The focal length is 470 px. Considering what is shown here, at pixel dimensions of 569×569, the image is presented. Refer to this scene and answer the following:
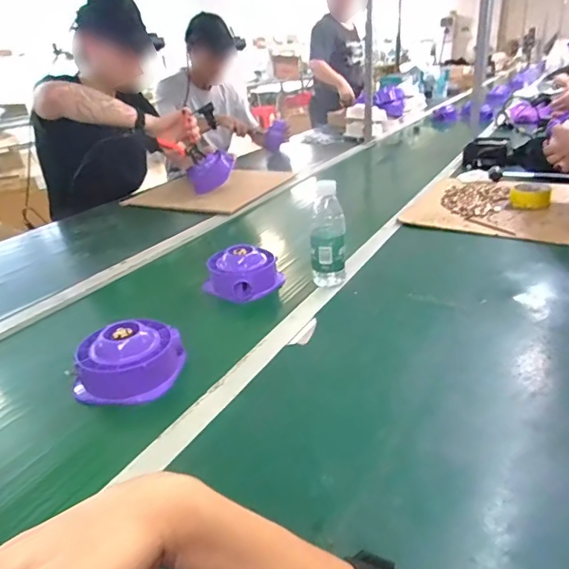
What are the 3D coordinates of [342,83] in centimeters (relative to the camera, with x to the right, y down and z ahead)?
(33.6, -115.8, 267.8)

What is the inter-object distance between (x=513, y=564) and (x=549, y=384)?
0.831 ft

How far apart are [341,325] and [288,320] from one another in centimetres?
8.5

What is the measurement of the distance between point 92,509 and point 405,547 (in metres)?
0.307

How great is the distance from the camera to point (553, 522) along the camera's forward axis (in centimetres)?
40.8

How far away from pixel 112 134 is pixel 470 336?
122.0 centimetres

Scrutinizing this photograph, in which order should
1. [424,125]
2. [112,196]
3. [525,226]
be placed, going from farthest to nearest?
[424,125] → [112,196] → [525,226]

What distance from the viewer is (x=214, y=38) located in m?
1.779

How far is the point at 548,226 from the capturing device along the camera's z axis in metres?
1.005

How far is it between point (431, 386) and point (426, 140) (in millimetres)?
2075

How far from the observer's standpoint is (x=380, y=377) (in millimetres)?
619

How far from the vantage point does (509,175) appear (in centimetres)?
132.2

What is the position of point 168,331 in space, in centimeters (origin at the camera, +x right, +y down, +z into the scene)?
(-16.6, 6.8, 66.6)

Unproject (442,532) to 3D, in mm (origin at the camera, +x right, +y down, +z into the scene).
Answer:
(143, 225, 423)

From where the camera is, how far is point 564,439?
485mm

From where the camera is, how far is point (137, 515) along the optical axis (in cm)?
21.2

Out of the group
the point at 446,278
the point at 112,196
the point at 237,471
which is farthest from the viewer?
the point at 112,196

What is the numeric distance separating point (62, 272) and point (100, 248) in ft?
0.367

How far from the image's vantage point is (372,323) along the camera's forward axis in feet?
2.411

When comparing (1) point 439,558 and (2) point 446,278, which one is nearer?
(1) point 439,558

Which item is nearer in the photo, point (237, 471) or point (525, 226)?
point (237, 471)

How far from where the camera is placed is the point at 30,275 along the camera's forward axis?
0.990 metres
